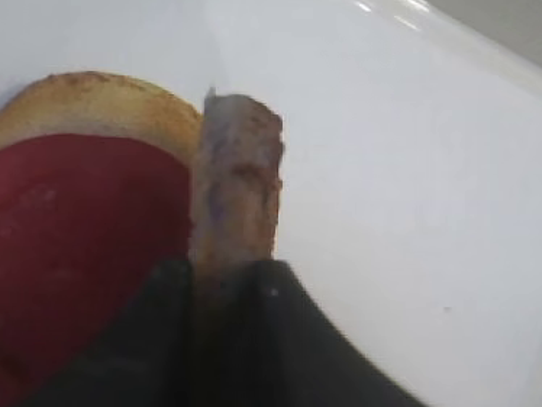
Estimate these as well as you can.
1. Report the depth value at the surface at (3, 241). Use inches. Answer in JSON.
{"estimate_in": 6.7}
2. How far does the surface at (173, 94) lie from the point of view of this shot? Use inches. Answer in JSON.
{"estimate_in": 7.9}
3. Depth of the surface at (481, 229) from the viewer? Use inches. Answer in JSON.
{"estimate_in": 10.0}
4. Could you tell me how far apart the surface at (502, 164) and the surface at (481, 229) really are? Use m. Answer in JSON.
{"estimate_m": 0.024}
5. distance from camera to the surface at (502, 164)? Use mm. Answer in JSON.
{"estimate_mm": 255}
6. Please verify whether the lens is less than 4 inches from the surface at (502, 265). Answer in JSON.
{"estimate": false}
